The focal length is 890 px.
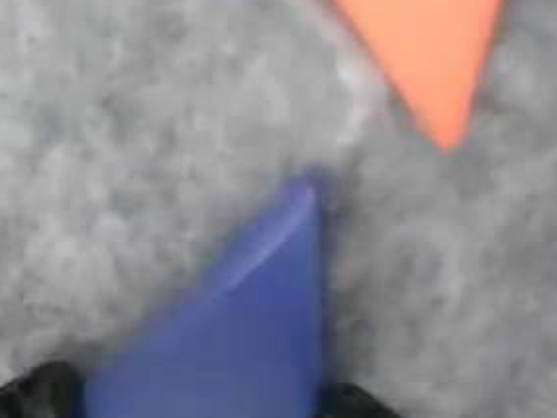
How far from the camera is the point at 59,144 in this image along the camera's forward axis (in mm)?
108

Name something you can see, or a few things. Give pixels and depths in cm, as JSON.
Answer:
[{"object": "blue triangle", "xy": [224, 377], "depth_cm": 11.8}]

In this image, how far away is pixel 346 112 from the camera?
0.111 meters

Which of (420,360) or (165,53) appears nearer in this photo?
(165,53)

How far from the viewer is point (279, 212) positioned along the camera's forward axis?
113 mm

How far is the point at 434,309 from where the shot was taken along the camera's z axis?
123 millimetres

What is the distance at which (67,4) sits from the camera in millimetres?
102

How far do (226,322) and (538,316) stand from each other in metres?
0.042

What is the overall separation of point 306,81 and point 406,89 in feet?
0.039

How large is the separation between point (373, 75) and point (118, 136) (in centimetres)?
3.1

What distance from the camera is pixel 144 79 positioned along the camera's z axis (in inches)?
4.17

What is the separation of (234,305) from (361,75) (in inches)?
1.29

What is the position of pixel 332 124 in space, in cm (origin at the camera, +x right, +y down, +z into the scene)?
(0.6, -1.0, 11.1)

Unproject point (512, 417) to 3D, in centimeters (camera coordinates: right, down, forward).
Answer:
(3.3, 2.9, 13.1)

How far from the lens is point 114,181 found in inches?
4.37

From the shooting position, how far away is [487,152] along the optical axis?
0.375 feet

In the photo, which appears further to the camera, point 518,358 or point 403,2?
point 518,358
